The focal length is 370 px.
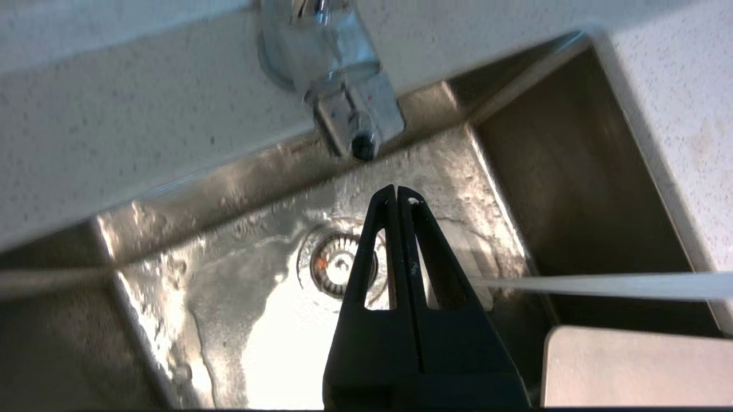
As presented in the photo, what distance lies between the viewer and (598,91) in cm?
33.0

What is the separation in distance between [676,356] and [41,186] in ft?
1.481

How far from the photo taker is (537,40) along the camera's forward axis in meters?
0.268

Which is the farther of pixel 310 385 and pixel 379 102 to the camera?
pixel 310 385

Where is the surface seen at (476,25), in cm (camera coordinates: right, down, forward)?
(7.4, -12.7, 25.4)

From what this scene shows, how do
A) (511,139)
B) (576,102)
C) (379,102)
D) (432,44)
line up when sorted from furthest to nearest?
(511,139), (576,102), (432,44), (379,102)

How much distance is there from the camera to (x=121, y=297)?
0.377 m

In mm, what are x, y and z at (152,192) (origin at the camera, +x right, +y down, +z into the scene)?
(-129, -10, 219)

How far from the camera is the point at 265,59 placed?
22.6 centimetres

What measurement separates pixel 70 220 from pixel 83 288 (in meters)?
0.173

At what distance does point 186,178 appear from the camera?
22.1 cm

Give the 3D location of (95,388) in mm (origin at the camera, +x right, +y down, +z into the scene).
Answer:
(-223, 146, 298)

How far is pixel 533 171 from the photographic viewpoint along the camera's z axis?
0.441 metres

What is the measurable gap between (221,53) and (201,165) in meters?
0.069

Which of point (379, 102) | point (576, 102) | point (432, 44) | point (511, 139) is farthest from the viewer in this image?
point (511, 139)

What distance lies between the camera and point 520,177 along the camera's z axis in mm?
464

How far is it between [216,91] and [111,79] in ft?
0.187

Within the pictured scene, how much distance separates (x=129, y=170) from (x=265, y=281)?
0.752 feet

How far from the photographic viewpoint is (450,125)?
466mm

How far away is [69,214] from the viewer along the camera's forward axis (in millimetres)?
202

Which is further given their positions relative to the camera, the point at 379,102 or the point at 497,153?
the point at 497,153

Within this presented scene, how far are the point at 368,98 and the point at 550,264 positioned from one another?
0.405m
